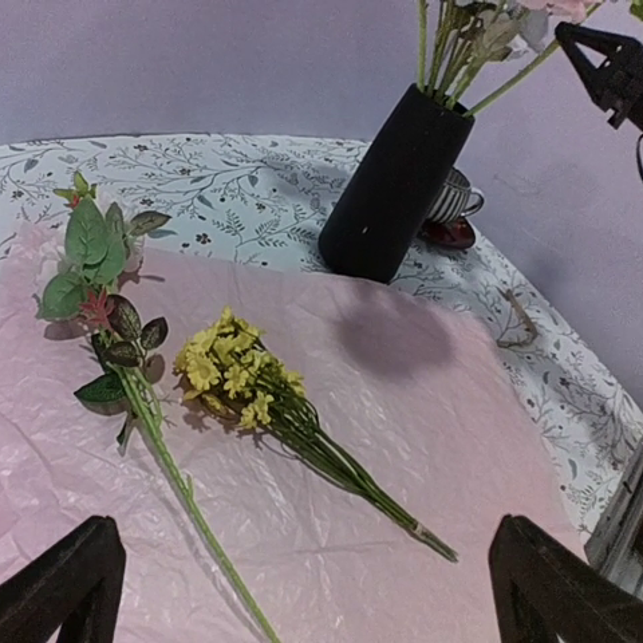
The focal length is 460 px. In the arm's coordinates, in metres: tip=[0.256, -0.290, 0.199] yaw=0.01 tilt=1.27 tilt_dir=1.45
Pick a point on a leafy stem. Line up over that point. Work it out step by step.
Leafy stem: at (114, 322)
Where the gripper would land: (186, 625)
Gap right in the image ≈ -0.083 m
Gap up in the image ≈ 0.178 m
Image right, in the arm's axes = (cos(yaw), sin(yaw)) = (cos(0.01), sin(0.01)) = (1.000, 0.010)
Image up, in the arm's axes = (-sin(yaw), cos(yaw)) = (-0.010, 1.000)
Move = gap right * image right + gap up * image up = -0.083 * (1.000, 0.010) + 0.178 * (-0.010, 1.000) = (-0.085, 0.177) m
New position = tip + move = (0.256, -0.290) + (-0.085, 0.177) = (0.171, -0.113) m
Length of the move = sqrt((-0.085)^2 + 0.177^2) = 0.196 m
Lined up before moving (within 0.02 m)? 0.196 >= 0.02, so no
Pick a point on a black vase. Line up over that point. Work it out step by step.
Black vase: at (394, 189)
Where the gripper would land: (186, 625)
Gap right in the image ≈ 0.117 m
Gap up in the image ≈ 0.354 m
Image right, in the arm's axes = (cos(yaw), sin(yaw)) = (cos(0.01), sin(0.01)) = (1.000, 0.010)
Image up, in the arm's axes = (-sin(yaw), cos(yaw)) = (-0.010, 1.000)
Move = gap right * image right + gap up * image up = 0.117 * (1.000, 0.010) + 0.354 * (-0.010, 1.000) = (0.113, 0.355) m
New position = tip + move = (0.256, -0.290) + (0.113, 0.355) = (0.369, 0.065) m
Length of the move = sqrt(0.113^2 + 0.355^2) = 0.373 m
Lined up before moving (within 0.02 m)? 0.373 >= 0.02, so no
